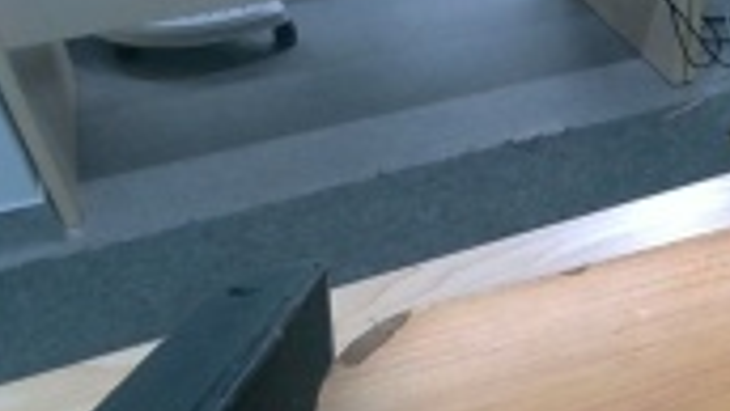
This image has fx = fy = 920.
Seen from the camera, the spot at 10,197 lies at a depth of 161.2 cm.
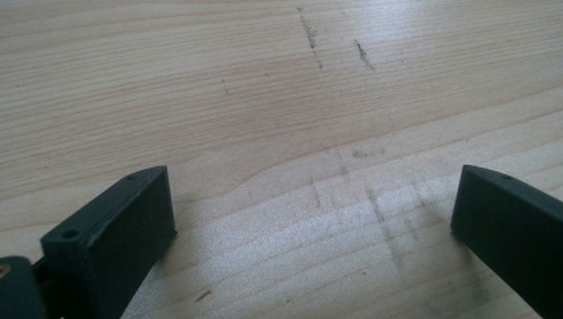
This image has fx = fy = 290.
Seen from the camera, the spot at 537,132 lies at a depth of 11.2 cm.
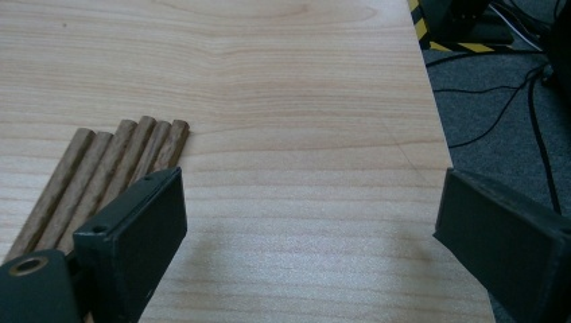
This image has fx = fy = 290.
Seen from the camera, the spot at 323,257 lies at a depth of 10.6 cm.
